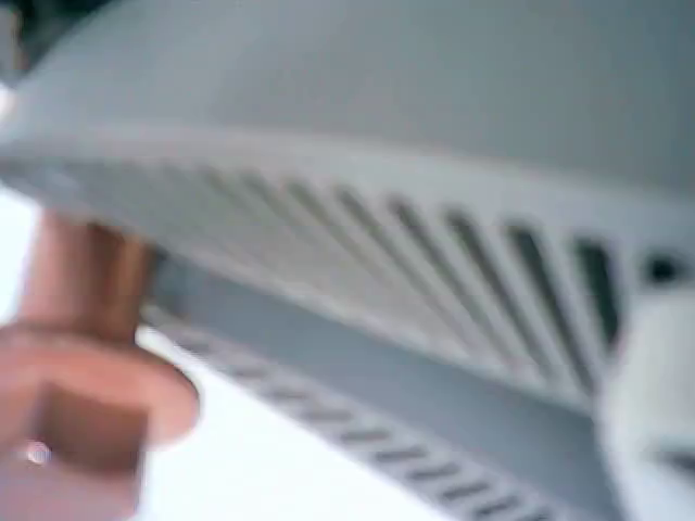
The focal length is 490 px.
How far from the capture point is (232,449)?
0.243 m

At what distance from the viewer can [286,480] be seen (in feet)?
0.754

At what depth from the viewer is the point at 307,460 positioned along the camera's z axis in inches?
9.25

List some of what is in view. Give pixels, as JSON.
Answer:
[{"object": "bolt", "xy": [76, 357]}]

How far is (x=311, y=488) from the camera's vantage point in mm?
226
